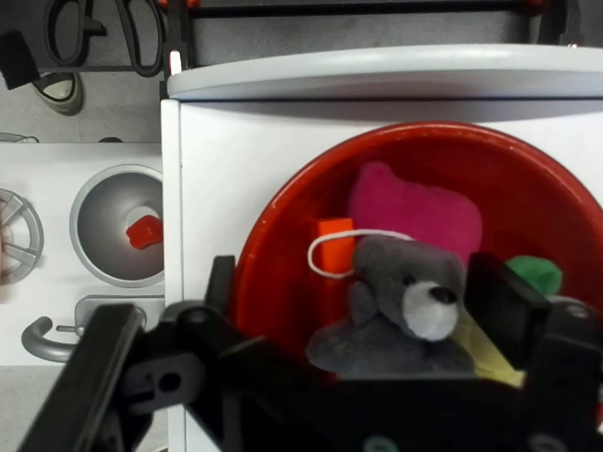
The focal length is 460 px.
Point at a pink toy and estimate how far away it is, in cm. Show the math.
Pixel: (416, 207)
Endpoints: (351, 190), (482, 232)
Span in the image = √((482 - 351)² + (232 - 190)²) = 138 px
Actual span ≈ 6.2 cm
Distance from the camera = focal length · actual span / span in the image = 460 · 6.2 / 138 = 20.7 cm
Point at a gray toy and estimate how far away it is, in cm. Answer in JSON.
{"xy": [404, 301], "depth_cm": 15.6}
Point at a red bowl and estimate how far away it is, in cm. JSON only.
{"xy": [592, 214], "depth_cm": 18.0}
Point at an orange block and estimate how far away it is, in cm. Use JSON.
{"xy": [336, 245], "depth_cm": 19.0}
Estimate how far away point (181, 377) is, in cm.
11.5
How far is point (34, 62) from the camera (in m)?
0.348
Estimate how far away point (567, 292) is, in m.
0.202
